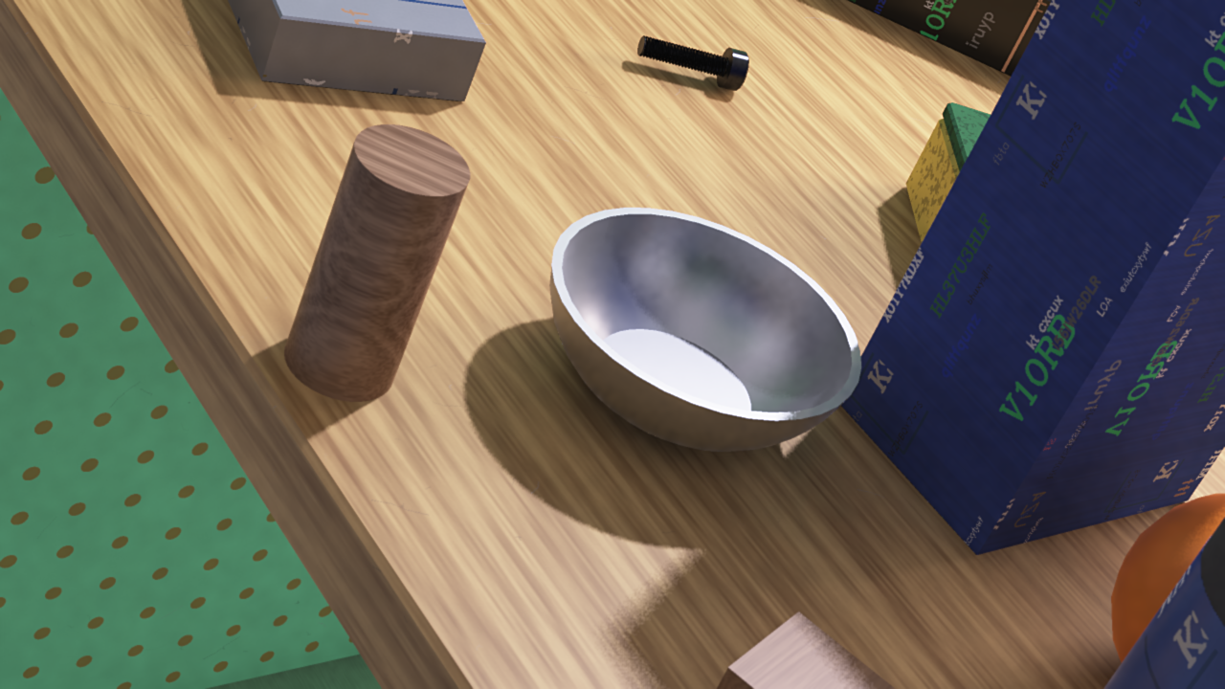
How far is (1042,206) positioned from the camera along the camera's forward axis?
0.586 m

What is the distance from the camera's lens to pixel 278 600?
156.6 centimetres

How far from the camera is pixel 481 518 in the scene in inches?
21.89

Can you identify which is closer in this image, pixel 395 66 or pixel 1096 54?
pixel 1096 54

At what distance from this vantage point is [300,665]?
1.639 metres

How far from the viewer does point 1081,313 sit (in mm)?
580

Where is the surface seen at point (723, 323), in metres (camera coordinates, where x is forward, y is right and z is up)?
(0.650, 0.034, 0.006)

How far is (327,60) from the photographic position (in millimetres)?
689

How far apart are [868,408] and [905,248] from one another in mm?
119

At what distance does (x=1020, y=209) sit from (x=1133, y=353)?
0.166 ft

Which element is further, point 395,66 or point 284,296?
point 395,66

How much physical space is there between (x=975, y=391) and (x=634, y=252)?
11.1 centimetres

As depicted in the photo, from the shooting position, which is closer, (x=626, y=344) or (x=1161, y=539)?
(x=1161, y=539)

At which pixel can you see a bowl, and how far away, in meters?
(699,330), 0.649 meters

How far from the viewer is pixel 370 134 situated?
549 mm

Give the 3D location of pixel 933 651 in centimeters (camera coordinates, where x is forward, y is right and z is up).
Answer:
(57.9, 8.7, -8.3)

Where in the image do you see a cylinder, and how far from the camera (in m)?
[375, 261], 0.547 m

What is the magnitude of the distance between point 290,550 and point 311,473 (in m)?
1.000

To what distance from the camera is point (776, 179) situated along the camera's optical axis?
0.755 m
